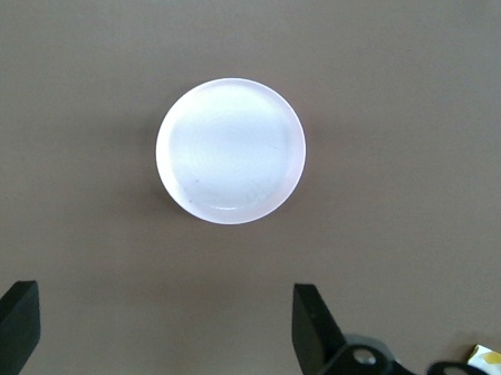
### Lateral offset direction of the pink plate @ [231, 152] relative to the TCP: left or right? Answer in a sentence.
To reach the pink plate @ [231, 152], the hand has to go right.

### What's the approach distance from the fingertips to the pink plate @ [231, 152]? Answer in a sentence.
In the gripper's forward direction, the gap from the tips to the pink plate @ [231, 152] measures 388 millimeters.

